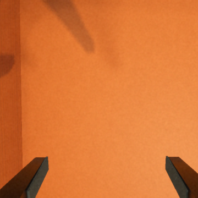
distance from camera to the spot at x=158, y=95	19.2cm
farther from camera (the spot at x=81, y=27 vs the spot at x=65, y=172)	the spot at x=65, y=172
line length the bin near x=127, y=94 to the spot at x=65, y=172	9.2cm
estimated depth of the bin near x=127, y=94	19.4cm
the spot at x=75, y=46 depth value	18.8cm
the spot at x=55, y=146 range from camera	20.8cm
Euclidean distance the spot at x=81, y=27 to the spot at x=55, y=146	10.7cm
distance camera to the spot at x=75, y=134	20.4cm
